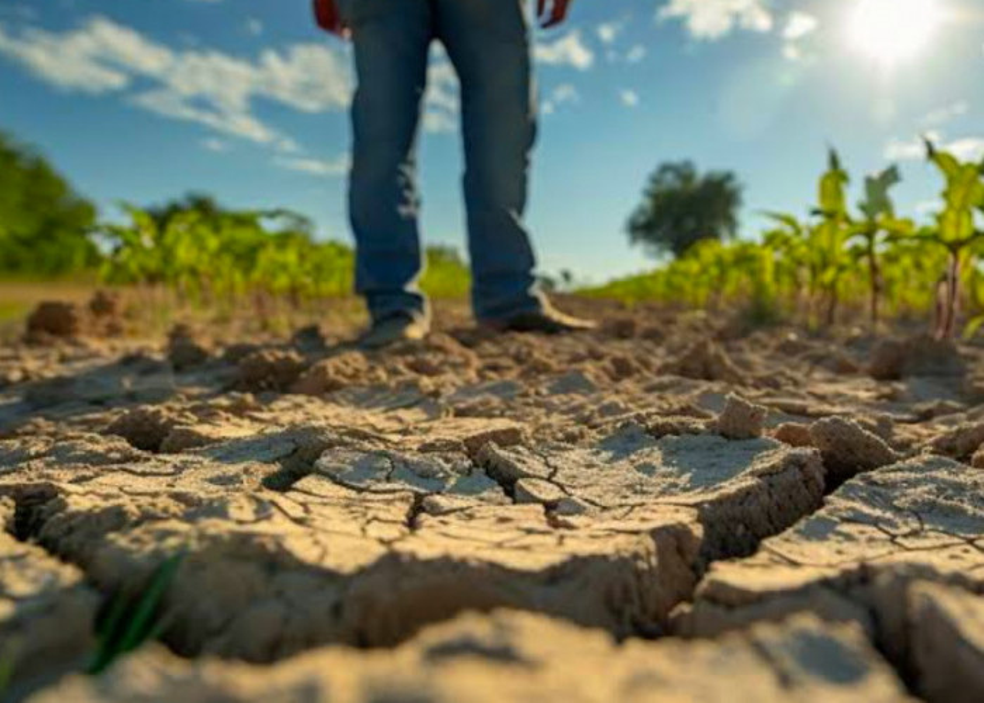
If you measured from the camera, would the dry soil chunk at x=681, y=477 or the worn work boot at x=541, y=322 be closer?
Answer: Looks like the dry soil chunk.
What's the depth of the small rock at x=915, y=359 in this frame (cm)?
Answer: Depth: 208.9 centimeters.
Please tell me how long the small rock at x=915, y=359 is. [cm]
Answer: around 15.4 centimeters
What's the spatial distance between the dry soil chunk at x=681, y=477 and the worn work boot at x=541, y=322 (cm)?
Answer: It comes to 117.3 centimeters.
